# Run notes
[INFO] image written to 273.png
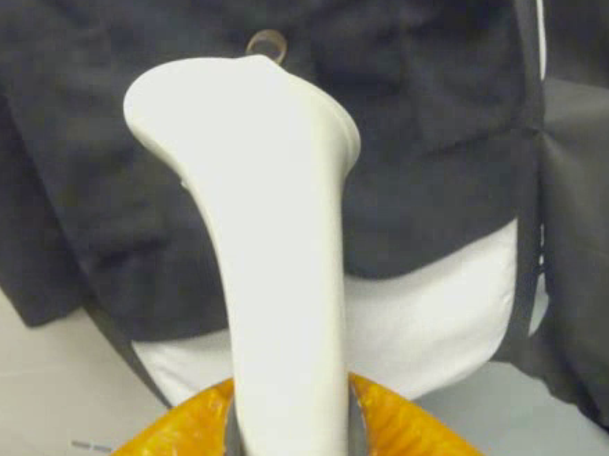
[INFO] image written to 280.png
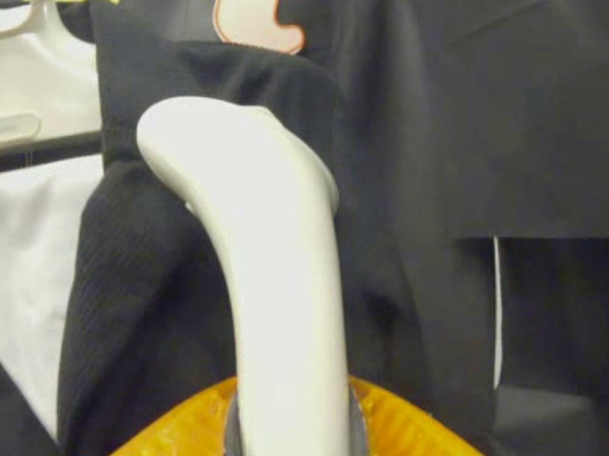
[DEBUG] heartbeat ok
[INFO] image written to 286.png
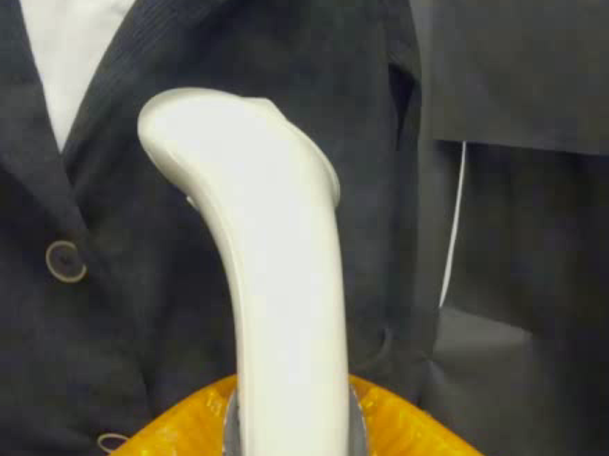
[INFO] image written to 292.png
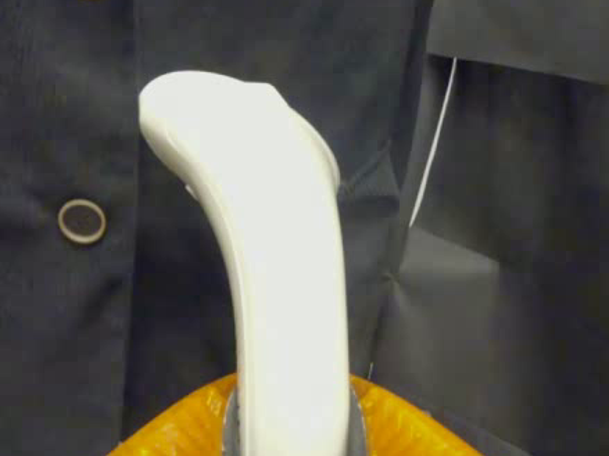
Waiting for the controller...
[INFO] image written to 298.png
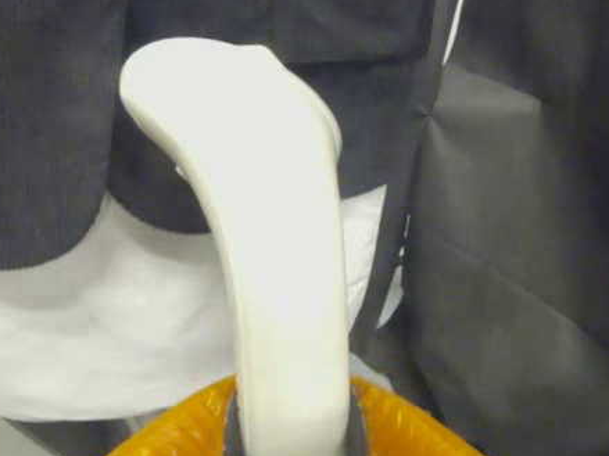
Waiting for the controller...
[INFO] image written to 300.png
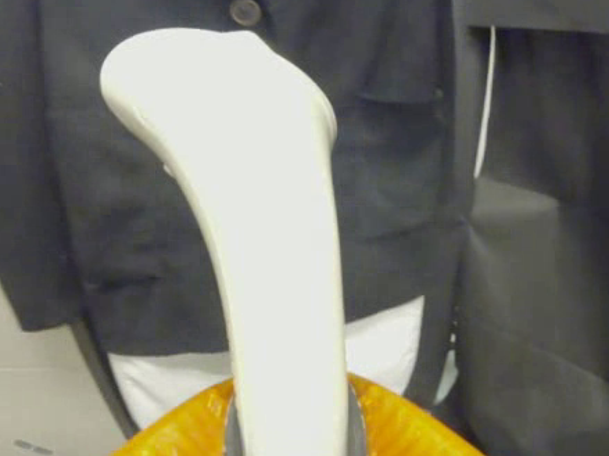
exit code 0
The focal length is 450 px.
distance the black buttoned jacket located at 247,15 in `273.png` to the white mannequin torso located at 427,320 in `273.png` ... 29.6 centimetres
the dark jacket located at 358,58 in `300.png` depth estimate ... 35.3 centimetres
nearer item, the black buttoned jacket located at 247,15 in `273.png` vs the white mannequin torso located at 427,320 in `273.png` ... the black buttoned jacket
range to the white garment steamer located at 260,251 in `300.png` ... 12.3 centimetres
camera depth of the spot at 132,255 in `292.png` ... 19.8 centimetres
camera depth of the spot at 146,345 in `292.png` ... 22.5 centimetres
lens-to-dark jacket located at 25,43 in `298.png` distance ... 14.6 centimetres
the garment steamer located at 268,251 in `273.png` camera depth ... 12.5 centimetres
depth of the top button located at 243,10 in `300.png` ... 30.6 centimetres
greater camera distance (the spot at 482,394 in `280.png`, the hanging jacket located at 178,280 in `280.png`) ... the spot at 482,394 in `280.png`
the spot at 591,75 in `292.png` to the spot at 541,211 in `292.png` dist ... 25.8 centimetres
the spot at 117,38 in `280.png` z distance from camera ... 19.7 centimetres
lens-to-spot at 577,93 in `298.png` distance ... 55.7 centimetres
